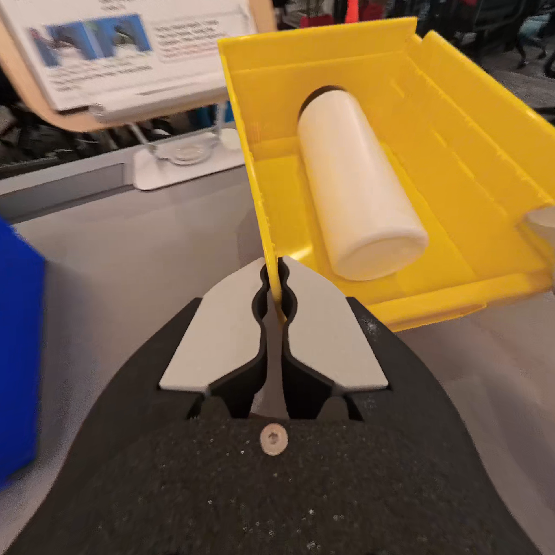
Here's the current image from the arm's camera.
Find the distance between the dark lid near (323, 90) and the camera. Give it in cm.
about 24.4 cm
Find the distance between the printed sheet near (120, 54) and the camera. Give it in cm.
about 29.3 cm
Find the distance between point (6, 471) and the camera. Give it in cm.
about 17.3 cm
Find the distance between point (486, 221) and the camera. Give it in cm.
about 20.1 cm
